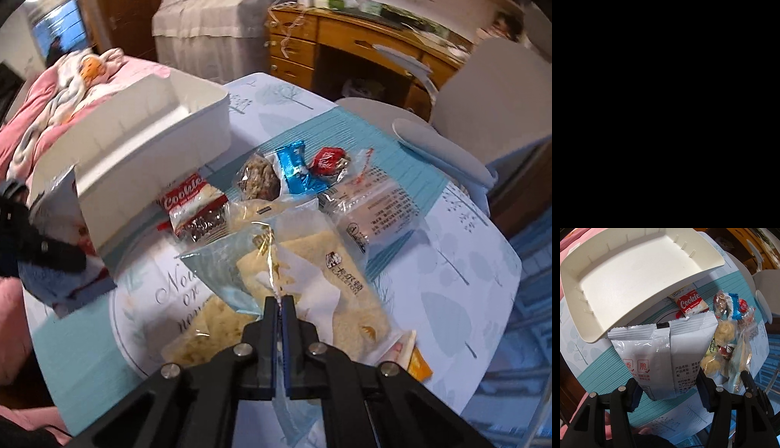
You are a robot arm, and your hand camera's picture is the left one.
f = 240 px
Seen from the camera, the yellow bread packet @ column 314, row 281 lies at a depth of 14 cm.
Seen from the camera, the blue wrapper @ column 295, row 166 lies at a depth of 24 cm.
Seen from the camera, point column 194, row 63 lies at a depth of 143 cm.
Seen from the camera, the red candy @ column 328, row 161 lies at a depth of 25 cm.
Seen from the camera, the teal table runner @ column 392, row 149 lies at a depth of 32 cm.
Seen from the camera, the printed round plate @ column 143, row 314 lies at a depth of 21 cm.
